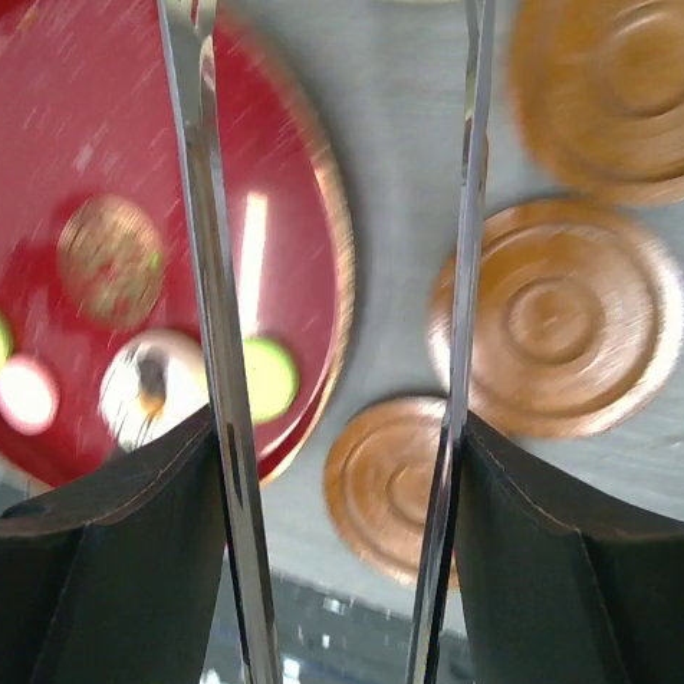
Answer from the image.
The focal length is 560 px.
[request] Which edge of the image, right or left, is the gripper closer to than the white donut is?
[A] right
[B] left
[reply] [A] right
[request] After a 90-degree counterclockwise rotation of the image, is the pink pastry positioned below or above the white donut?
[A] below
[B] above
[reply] [A] below
